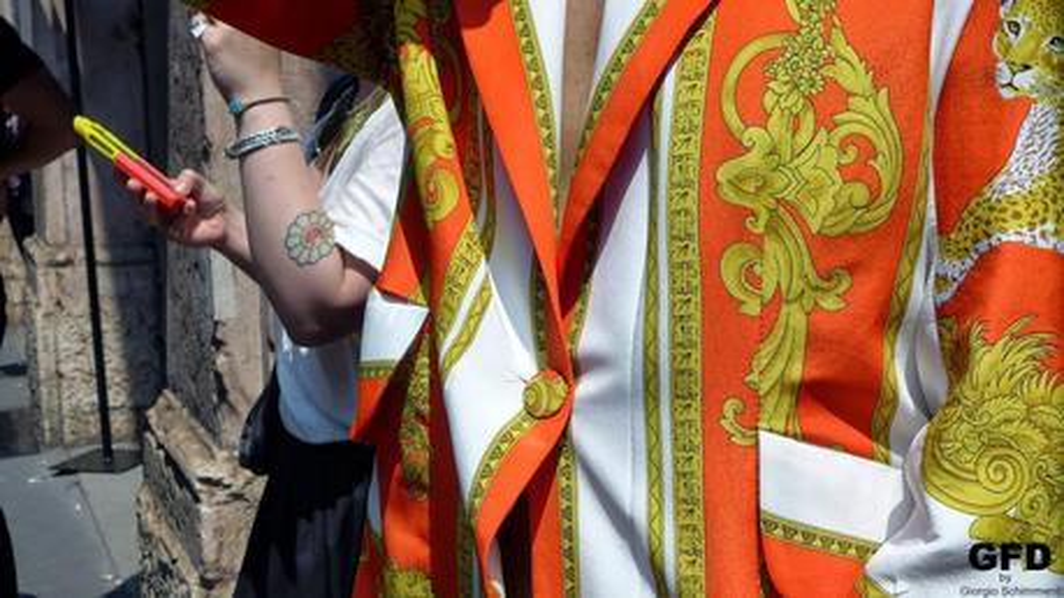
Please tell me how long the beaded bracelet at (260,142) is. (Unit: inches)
about 2.7 in

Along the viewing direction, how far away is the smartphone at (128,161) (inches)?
about 87.0 in

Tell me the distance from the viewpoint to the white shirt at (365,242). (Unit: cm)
about 211.3 cm

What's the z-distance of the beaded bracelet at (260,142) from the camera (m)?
about 2.098 m

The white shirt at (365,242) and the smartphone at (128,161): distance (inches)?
about 10.5 in

